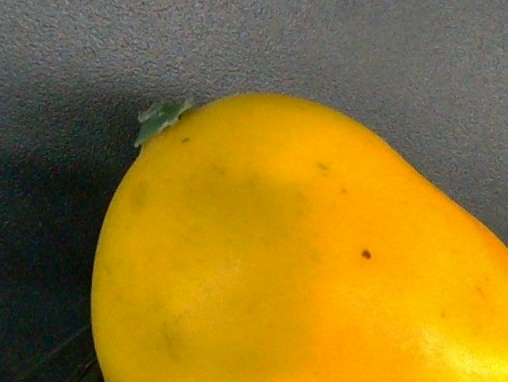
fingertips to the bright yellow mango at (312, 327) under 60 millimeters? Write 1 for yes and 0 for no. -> 1
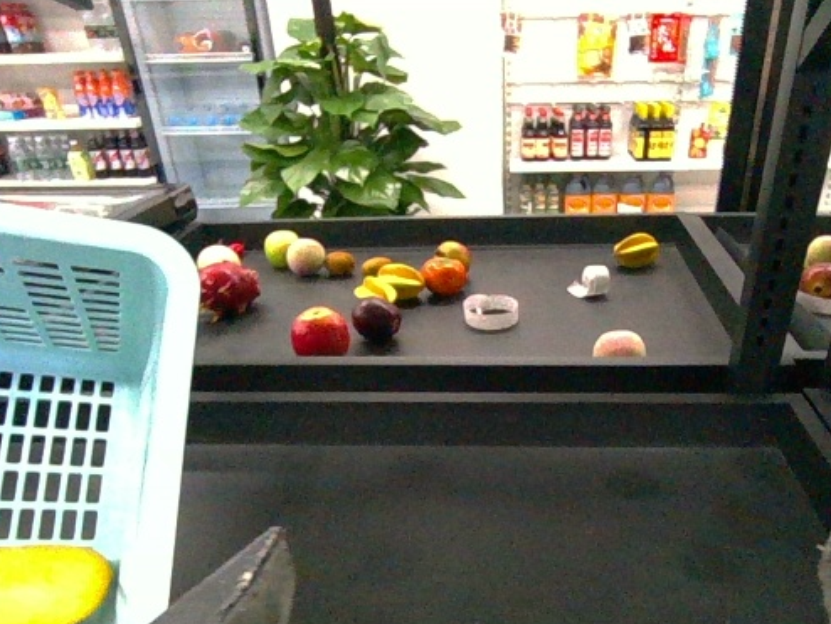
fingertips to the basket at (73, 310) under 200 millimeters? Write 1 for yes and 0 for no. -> 0
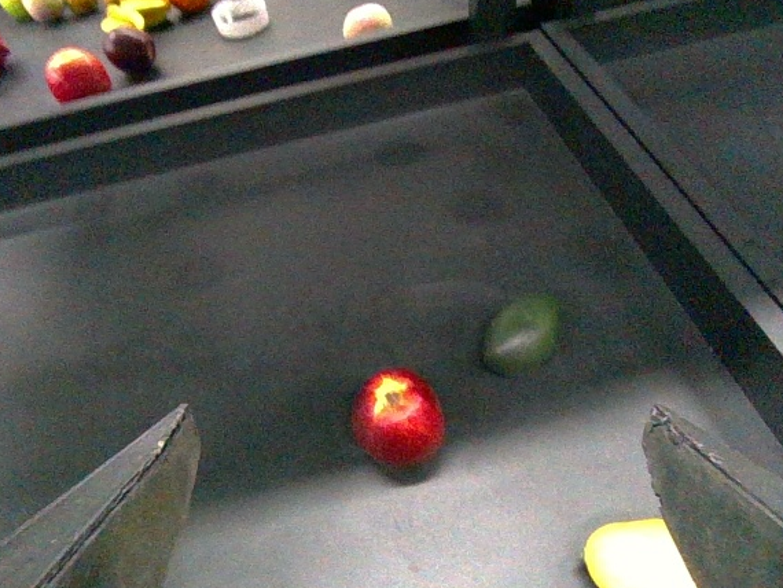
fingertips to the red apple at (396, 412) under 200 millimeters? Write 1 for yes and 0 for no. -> 0
